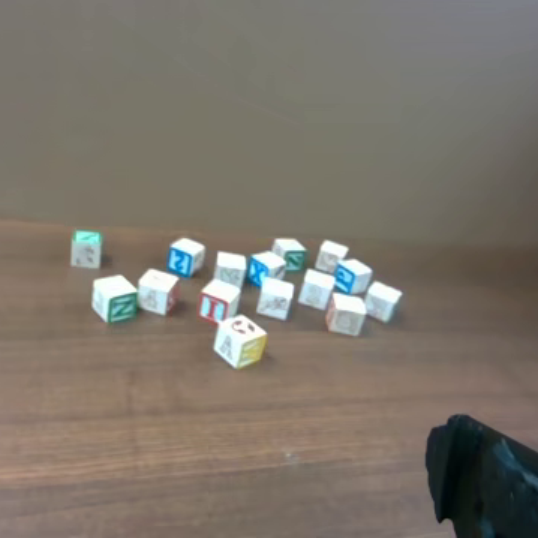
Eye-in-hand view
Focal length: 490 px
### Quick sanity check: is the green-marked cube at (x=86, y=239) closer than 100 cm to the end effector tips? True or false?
True

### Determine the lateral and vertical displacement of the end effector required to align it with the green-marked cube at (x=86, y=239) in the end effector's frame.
Left: 12.9 cm and down: 12.3 cm

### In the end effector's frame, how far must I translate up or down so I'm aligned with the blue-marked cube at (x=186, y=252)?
Down: 14.3 cm

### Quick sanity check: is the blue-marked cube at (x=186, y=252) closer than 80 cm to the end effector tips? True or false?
True

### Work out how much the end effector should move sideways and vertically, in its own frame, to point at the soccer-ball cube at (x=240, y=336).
Right: 2.5 cm and down: 15.3 cm

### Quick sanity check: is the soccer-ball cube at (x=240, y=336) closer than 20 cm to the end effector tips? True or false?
False

